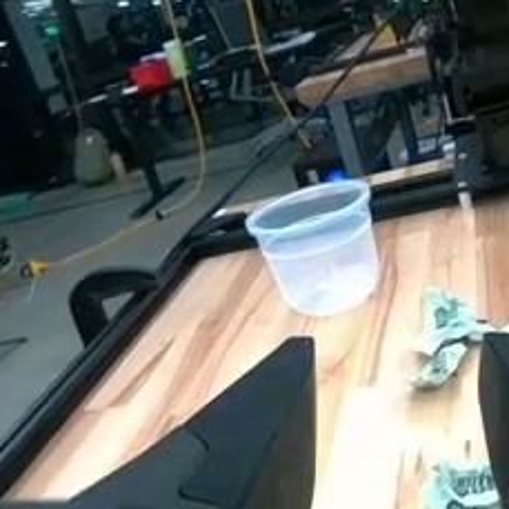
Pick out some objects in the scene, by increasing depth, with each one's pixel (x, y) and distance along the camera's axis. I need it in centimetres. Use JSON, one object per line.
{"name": "crumpled green paper", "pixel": [450, 327], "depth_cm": 51.5}
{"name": "clear plastic cup", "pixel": [318, 247], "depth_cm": 57.4}

